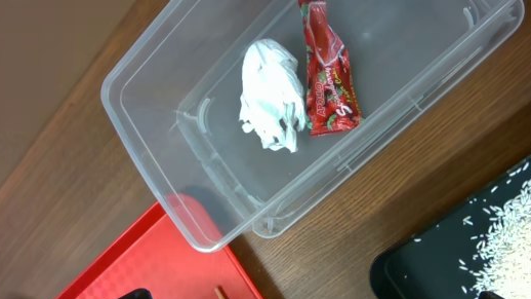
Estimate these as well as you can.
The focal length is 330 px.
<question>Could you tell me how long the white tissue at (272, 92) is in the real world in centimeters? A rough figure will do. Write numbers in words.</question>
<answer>Ten centimetres.</answer>
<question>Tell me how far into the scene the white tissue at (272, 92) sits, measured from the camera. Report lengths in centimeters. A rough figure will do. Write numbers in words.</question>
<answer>Thirty-two centimetres.</answer>
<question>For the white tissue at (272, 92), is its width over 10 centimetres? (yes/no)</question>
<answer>No.</answer>
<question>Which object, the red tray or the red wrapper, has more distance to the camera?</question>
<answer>The red tray.</answer>
